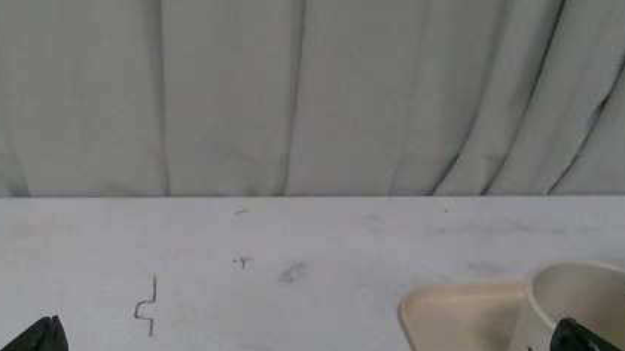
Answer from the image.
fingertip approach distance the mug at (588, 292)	23.2 cm
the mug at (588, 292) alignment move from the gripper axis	Right: 22.3 cm and down: 18.2 cm
